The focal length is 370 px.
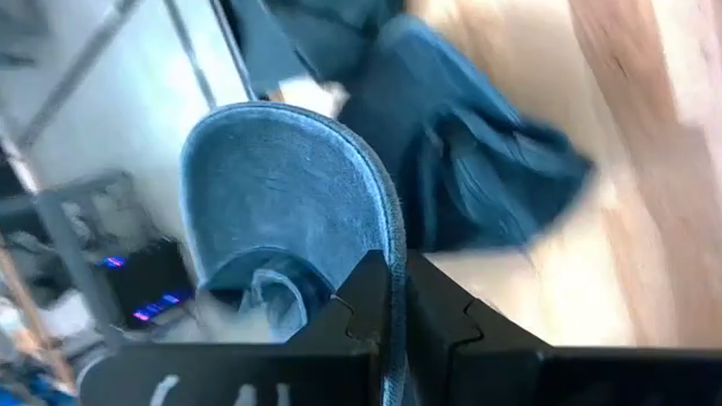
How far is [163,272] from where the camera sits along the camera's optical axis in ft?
8.310

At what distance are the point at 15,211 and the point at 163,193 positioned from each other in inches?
33.30

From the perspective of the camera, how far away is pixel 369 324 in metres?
0.064

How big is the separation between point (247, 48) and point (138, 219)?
290.0cm

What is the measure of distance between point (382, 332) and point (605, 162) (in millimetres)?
292

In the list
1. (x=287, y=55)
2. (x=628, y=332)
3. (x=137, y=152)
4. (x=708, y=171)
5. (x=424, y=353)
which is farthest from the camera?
(x=137, y=152)

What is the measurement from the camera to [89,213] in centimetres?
267.5

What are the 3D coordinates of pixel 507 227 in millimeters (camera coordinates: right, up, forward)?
(124, -20, 314)

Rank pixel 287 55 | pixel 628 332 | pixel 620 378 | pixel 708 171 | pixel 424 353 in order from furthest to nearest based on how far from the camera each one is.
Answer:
pixel 287 55
pixel 628 332
pixel 708 171
pixel 424 353
pixel 620 378

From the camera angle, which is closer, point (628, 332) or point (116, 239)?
point (628, 332)

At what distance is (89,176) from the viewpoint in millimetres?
3114

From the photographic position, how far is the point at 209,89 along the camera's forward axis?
1.979m

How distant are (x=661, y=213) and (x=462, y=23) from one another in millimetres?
215

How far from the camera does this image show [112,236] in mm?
2739

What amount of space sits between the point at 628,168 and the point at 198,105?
2182mm

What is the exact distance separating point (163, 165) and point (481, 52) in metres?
2.569

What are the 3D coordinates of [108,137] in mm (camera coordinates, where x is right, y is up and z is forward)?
(-1865, 485, 2743)

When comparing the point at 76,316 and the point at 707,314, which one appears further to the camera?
the point at 76,316

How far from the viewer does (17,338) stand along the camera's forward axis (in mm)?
2357

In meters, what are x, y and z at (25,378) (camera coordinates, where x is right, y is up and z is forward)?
(-2.188, -1.149, 2.417)

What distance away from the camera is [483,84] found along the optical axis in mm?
266

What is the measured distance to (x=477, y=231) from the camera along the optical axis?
33.2cm

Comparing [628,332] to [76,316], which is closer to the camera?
[628,332]
